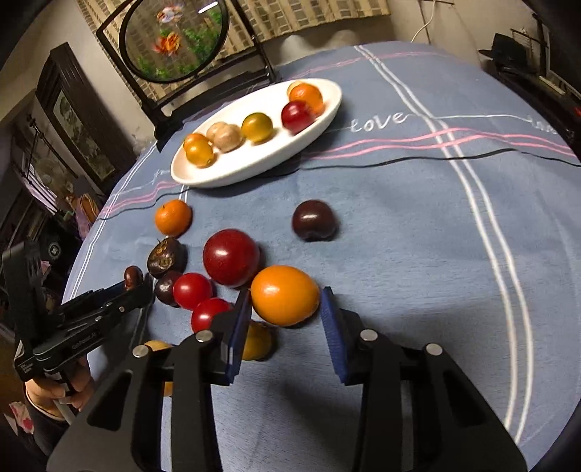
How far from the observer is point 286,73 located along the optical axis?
0.45 metres

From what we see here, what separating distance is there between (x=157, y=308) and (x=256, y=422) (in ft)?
0.47

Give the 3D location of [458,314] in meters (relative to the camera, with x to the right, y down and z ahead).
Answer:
(0.096, 0.043, 0.093)

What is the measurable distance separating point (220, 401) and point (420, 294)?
14.3cm

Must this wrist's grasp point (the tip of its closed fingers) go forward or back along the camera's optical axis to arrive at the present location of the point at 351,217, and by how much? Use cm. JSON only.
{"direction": "forward", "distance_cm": 2.8}

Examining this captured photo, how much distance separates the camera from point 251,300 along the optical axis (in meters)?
0.12

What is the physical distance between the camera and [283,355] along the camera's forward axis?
0.396 ft

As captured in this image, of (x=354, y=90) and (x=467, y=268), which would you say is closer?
(x=467, y=268)

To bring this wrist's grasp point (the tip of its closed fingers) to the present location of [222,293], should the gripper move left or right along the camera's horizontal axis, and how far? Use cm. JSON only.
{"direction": "left", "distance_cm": 5.2}

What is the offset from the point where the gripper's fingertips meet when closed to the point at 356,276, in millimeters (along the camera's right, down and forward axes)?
(42, -12, 4)

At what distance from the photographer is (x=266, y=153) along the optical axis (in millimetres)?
187

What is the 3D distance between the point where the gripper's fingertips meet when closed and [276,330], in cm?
2.3

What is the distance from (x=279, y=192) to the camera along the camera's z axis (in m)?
0.20

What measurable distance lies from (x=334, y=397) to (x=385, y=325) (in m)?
0.05

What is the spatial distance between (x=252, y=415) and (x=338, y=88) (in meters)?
0.33

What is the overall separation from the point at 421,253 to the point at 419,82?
0.27 m

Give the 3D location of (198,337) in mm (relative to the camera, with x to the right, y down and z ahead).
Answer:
(-34, 38, 74)

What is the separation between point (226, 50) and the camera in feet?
2.30

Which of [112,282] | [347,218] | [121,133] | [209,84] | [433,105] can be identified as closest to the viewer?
[347,218]

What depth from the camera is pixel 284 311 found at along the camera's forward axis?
0.11m

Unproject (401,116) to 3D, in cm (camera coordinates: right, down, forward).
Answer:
(12.3, -13.1, 19.2)

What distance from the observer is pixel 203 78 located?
0.41 m

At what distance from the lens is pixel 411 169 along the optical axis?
6.19 inches

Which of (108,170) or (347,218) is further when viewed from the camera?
(108,170)

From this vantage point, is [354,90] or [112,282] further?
[354,90]

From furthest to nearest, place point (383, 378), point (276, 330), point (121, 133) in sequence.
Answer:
point (121, 133) > point (276, 330) > point (383, 378)

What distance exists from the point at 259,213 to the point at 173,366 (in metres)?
0.15
